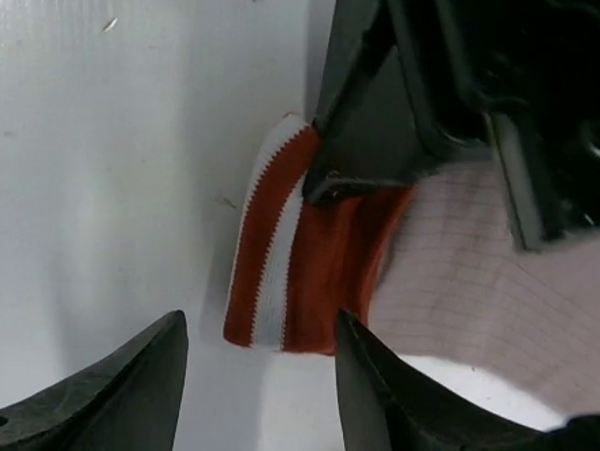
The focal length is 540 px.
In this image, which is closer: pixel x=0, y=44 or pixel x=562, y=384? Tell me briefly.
Pixel x=0, y=44, it seems.

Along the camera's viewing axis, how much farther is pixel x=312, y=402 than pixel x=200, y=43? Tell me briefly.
Around 44 mm deeper.

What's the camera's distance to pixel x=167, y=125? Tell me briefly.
About 155 mm from the camera.

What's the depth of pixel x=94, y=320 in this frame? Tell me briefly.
Somewhere near 160 mm.

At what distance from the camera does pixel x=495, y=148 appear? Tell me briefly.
Approximately 75 mm.

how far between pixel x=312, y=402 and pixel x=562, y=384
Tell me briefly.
Close to 124 mm.

